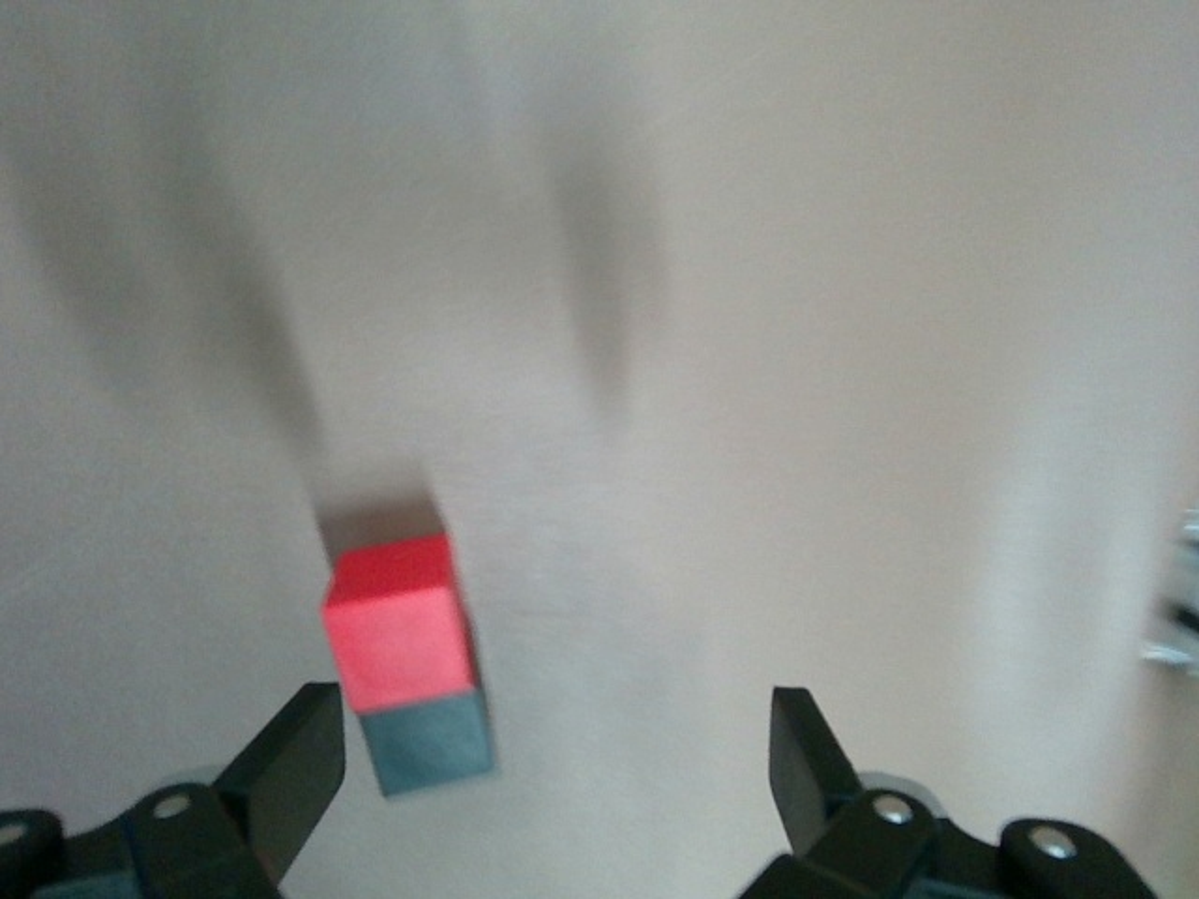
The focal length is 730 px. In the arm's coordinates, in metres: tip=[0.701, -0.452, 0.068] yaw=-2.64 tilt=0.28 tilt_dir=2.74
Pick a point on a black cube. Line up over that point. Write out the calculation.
Black cube: pixel (428, 740)
Spot straight below the gripper: (533, 588)
Error right in the picture ≈ -0.032 m
Error up in the picture ≈ -0.017 m
Picture right, in the arm's axes = (cos(yaw), sin(yaw)) = (cos(-2.64), sin(-2.64)) = (-0.877, -0.481)
Picture up, in the arm's axes = (-sin(yaw), cos(yaw)) = (0.481, -0.877)
Move = error right × picture right + error up × picture up = -0.032 × (-0.877, -0.481) + (-0.017) × (0.481, -0.877) = (0.020, 0.030) m
Target = tip + move = (0.701, -0.452) + (0.020, 0.030) = (0.721, -0.422) m
Distance to move = √(0.020² + 0.030²) = 0.036 m
Lined up before the move (within 0.02 m)? 0.036 ≥ 0.02, so no
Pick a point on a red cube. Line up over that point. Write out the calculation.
Red cube: pixel (396, 624)
Spot straight below the gripper: (533, 588)
Error right in the picture ≈ -0.036 m
Error up in the picture ≈ 0.019 m (measured parallel to the ground, though from here the point appears below the landing spot)
Picture right, in the arm's axes = (cos(yaw), sin(yaw)) = (cos(-2.64), sin(-2.64)) = (-0.877, -0.481)
Picture up, in the arm's axes = (-sin(yaw), cos(yaw)) = (0.481, -0.877)
Move = error right × picture right + error up × picture up = -0.036 × (-0.877, -0.481) + 0.019 × (0.481, -0.877) = (0.041, 0.001) m
Target = tip + move = (0.701, -0.452) + (0.041, 0.001) = (0.742, -0.451) m
Distance to move = √(0.041² + 0.001²) = 0.041 m
Lined up before the move (within 0.02 m)? 0.041 ≥ 0.02, so no
